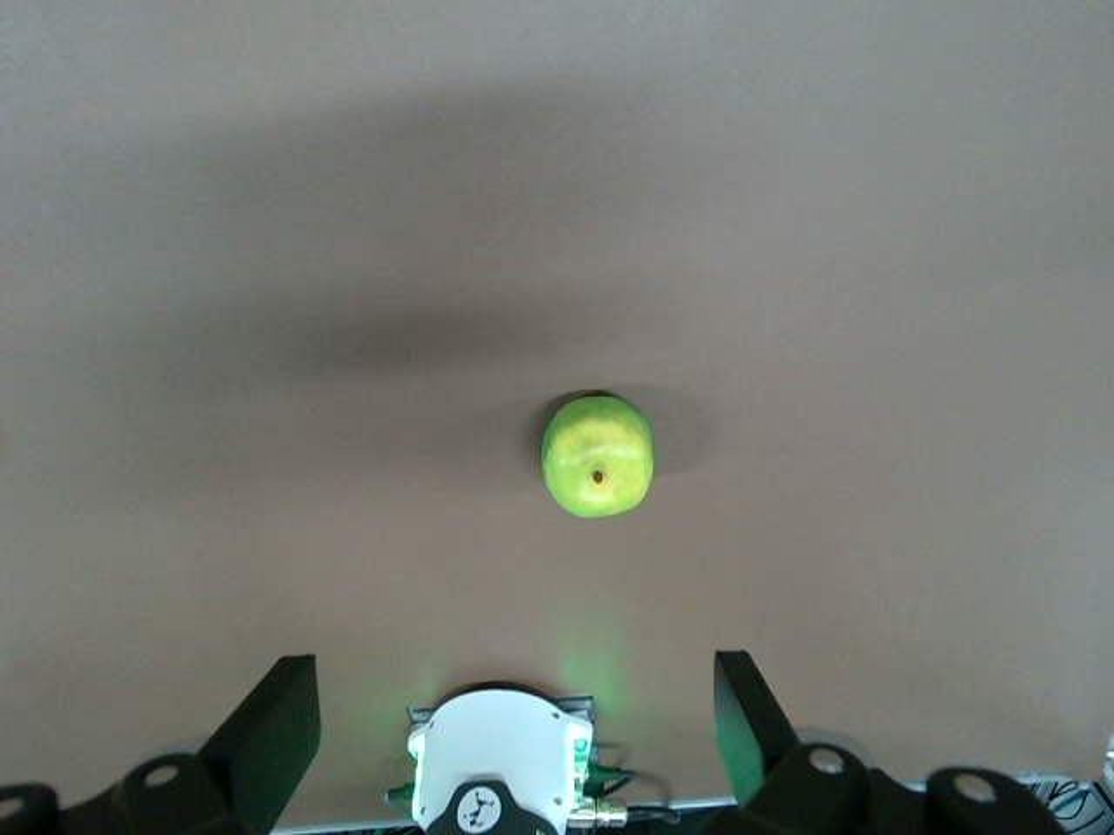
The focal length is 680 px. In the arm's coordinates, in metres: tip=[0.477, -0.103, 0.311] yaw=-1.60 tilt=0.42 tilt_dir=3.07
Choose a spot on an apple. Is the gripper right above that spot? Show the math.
Apple: pixel (597, 458)
Spot straight below the gripper: (547, 264)
Error right in the image ≈ 0.032 m
Error up in the image ≈ -0.110 m
Image right, in the arm's axes = (cos(yaw), sin(yaw)) = (cos(-1.60), sin(-1.60)) = (-0.029, -1.000)
Image up, in the arm's axes = (-sin(yaw), cos(yaw)) = (1.000, -0.029)
Move = error right · image right + error up · image up = 0.032 · (-0.029, -1.000) + (-0.110) · (1.000, -0.029) = (-0.111, -0.029) m
Goal = tip + move = (0.477, -0.103) + (-0.111, -0.029) = (0.366, -0.132) m
Distance to move = √((-0.111)² + (-0.029)²) = 0.115 m
Lined up (within 0.02 m)? 0.115 ≥ 0.02, so no
